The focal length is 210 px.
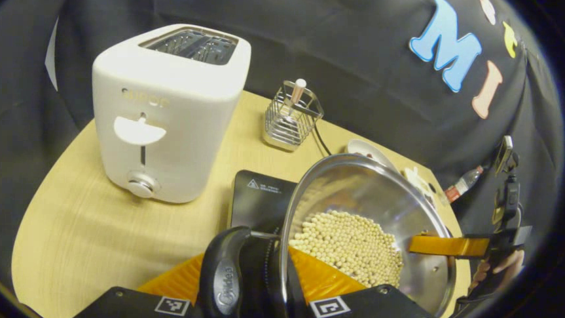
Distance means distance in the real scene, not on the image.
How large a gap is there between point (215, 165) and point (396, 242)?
1.013ft

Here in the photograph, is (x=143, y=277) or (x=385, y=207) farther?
(x=385, y=207)

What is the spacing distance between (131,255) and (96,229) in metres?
0.052

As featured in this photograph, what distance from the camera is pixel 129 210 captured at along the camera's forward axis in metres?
0.185

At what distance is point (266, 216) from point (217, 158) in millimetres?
144

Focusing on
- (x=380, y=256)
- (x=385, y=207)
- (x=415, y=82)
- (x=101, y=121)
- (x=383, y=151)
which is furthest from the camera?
(x=383, y=151)

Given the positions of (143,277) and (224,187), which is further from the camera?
(224,187)

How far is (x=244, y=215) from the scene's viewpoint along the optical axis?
8.12 inches

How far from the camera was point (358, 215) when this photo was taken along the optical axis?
26.6cm

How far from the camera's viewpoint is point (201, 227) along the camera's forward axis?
220mm

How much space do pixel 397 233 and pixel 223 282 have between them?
0.934 feet

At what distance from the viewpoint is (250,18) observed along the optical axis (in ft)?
1.224

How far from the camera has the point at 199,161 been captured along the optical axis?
179 mm

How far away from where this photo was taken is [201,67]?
0.141m

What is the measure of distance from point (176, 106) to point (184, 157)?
0.057 meters

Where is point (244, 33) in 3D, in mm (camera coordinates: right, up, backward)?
(-78, 331, -402)

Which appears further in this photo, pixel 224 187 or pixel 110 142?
pixel 224 187

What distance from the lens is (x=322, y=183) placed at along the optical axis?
233 mm

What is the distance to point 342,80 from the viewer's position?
0.529 meters

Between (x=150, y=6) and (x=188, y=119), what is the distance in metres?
0.460

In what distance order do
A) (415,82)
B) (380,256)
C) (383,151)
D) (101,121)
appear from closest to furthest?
(101,121) < (380,256) < (415,82) < (383,151)

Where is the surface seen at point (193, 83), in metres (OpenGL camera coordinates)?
(-0.061, 0.060, -0.127)

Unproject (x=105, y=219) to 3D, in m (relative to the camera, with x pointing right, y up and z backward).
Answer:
(-0.189, -0.080, -0.158)
